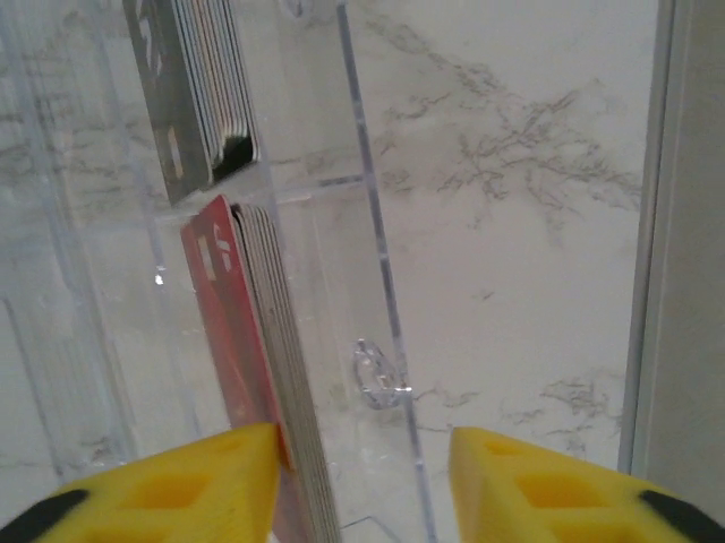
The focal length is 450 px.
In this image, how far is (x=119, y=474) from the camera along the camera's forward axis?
0.224ft

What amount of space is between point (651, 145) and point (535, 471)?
25.9 centimetres

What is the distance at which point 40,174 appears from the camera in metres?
0.15

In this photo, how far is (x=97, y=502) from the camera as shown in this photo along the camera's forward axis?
0.06 m

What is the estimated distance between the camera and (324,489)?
89 mm

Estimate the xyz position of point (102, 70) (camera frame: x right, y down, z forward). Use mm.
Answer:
(-93, -74, 159)

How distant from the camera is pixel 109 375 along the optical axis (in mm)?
167

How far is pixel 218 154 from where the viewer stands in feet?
0.29

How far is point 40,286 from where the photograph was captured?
158 millimetres

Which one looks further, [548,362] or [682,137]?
[682,137]

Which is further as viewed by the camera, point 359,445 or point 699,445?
point 699,445

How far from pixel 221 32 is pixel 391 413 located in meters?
0.17

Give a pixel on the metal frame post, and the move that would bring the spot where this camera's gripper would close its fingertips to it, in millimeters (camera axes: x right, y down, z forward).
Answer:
[647,272], offset (175, -38, 180)

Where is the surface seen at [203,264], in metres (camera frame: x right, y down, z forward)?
(-0.035, -0.002, 0.098)

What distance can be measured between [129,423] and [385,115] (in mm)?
165

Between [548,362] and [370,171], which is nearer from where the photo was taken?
[370,171]

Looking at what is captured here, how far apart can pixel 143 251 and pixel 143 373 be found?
0.155 feet

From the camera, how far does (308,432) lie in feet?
0.29
